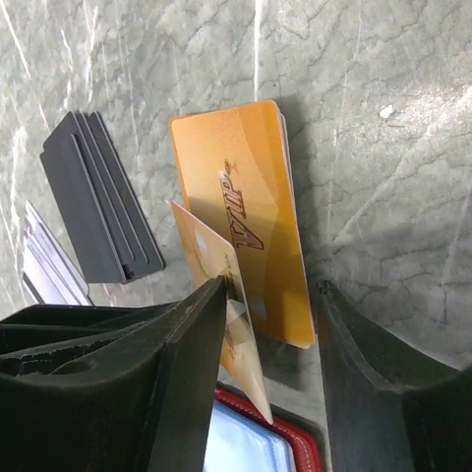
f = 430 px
The forward offset of the orange-gold card at (230, 149) from the gripper's fingertips along the gripper's pointing direction is 36 millimetres.
For the fingers to line up with the orange-gold card at (230, 149), the hand should shift 14 millimetres left.
